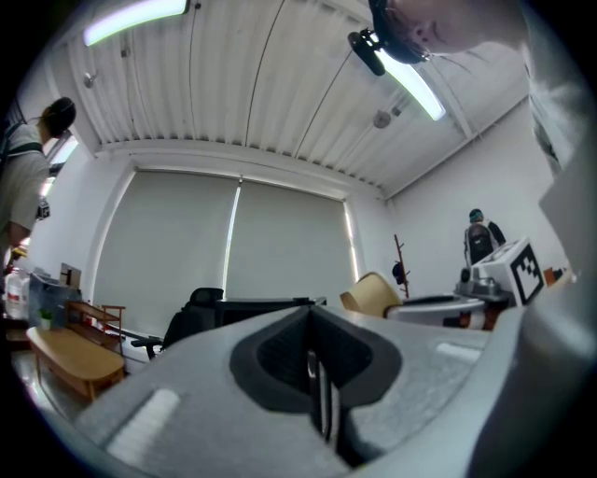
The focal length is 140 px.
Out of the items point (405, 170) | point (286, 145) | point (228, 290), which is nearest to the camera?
point (228, 290)

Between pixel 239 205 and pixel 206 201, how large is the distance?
423 millimetres

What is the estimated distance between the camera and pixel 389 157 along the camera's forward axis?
1818 mm

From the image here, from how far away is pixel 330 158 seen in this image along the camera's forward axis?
6.271 ft

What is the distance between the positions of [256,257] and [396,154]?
251.3 centimetres

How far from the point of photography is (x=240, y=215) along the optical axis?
1633 millimetres

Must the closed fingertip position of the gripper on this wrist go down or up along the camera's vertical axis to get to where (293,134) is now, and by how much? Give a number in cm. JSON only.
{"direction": "up", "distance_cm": 135.1}

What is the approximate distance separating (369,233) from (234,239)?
1923 millimetres

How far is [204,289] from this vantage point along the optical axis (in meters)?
1.035

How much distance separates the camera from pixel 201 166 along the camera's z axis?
1.505m

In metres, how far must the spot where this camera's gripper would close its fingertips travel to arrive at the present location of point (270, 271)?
1.523

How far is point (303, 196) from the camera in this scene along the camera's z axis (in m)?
2.085

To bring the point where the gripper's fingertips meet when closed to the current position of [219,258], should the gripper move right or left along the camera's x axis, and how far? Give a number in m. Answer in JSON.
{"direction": "left", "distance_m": 0.913}

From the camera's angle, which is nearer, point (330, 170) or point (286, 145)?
point (286, 145)

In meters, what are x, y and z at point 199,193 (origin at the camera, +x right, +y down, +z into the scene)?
(-1.310, -0.556, 1.514)

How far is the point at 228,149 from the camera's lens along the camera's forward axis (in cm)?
153.4

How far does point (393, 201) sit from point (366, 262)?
1566 mm

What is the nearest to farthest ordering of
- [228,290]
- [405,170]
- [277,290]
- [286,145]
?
1. [228,290]
2. [277,290]
3. [286,145]
4. [405,170]

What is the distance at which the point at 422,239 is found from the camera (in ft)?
6.311

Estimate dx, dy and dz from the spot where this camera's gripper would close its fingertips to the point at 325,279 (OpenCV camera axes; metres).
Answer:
(0.289, 0.494, 1.649)

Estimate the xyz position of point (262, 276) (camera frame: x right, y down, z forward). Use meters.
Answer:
(-0.439, 0.440, 1.498)

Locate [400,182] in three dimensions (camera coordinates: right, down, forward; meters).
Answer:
(1.801, -1.004, 2.168)

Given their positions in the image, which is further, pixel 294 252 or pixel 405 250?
pixel 405 250

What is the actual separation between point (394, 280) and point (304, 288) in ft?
4.858

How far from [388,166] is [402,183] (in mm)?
442

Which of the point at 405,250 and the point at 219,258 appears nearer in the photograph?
the point at 219,258

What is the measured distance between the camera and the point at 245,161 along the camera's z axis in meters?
1.682
